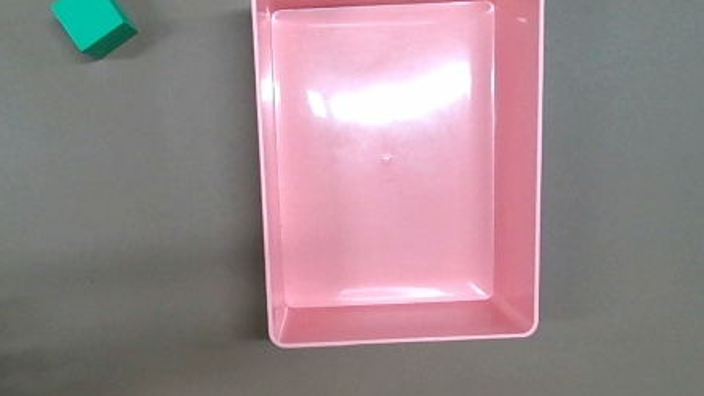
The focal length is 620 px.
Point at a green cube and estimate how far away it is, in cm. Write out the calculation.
Position in the image: (89, 13)
Edge pixels: (70, 35), (116, 2)
Size in pixels = √((116 − 70)² + (35 − 2)²) = 57 px
Real size ≈ 5.2 cm
Distance = focal length × real size / size in pixels = 620 × 5.2 / 57 = 56.6 cm
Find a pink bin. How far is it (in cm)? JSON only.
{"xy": [401, 73], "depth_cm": 60.1}
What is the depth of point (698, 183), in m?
0.62
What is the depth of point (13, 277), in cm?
64.0
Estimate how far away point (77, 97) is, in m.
0.61
